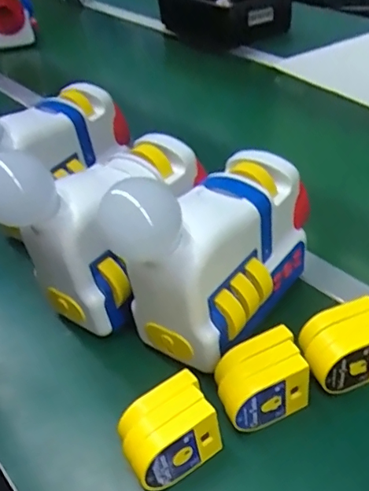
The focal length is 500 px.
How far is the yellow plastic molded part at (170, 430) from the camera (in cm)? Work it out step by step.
Opposite edges: (127, 461), (214, 408)
Actual size ≈ 8.3 cm
Apparent size = √((214 - 127)² + (461 - 408)²) = 102 px
Depth = focal length × actual size / apparent size = 500 × 8.3 / 102 = 40.7 cm
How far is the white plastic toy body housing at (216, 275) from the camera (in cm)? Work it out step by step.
Opposite edges: (213, 172), (211, 373)
Actual size ≈ 19.0 cm
Apparent size = √((213 - 211)² + (373 - 172)²) = 201 px
Depth = focal length × actual size / apparent size = 500 × 19.0 / 201 = 47.3 cm
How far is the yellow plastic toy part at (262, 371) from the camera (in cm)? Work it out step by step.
Opposite edges: (222, 403), (306, 361)
Actual size ≈ 8.2 cm
Apparent size = √((306 - 222)² + (403 - 361)²) = 94 px
Depth = focal length × actual size / apparent size = 500 × 8.2 / 94 = 43.6 cm
